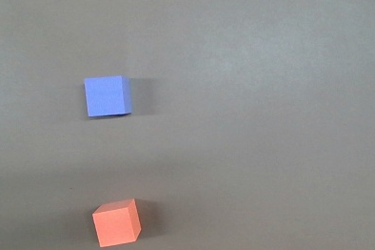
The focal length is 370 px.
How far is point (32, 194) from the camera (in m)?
0.680
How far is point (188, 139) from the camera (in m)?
0.655
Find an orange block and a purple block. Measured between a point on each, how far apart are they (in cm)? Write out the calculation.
Orange block: at (117, 223), depth ≈ 61.8 cm
Purple block: at (107, 98), depth ≈ 58.2 cm
Offset in the image plane ≈ 20.5 cm
Depth offset = 61.8 − 58.2 = 3.6 cm
Straight-line distance = √(offset in the image plane² + depth offset²) = √(20.5² + 3.6²) = 20.8 cm
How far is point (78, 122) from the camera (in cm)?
65.6
